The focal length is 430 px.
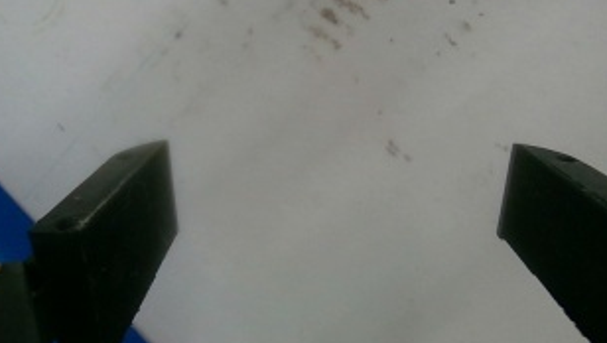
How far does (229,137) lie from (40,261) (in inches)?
7.19

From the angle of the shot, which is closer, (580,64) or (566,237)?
(566,237)

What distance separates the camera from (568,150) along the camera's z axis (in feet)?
0.753

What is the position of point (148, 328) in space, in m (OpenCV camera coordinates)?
(-0.099, 0.100, 0.275)

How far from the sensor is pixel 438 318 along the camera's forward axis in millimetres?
254

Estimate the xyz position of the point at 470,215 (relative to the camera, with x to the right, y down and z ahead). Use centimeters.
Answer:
(9.3, 2.5, 24.1)

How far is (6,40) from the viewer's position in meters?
0.250

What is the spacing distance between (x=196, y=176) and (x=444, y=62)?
15.4cm

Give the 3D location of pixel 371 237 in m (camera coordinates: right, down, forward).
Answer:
(0.039, 0.038, 0.249)

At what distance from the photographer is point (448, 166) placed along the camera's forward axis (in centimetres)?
23.7

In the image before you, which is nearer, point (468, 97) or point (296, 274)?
point (468, 97)

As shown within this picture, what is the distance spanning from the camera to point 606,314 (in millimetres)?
74

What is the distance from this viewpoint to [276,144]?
24.5 centimetres

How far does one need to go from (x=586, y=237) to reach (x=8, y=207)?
294 mm

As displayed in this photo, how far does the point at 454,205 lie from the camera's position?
0.241 meters

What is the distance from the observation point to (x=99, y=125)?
0.253 m

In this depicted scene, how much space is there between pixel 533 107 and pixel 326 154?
11.3cm

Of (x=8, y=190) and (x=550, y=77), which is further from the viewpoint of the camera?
(x=8, y=190)

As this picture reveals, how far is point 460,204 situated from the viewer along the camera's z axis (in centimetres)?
24.1

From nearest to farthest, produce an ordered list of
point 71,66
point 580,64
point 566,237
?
1. point 566,237
2. point 580,64
3. point 71,66

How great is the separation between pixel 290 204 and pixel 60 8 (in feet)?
0.582

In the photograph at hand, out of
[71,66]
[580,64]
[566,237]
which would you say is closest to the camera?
[566,237]
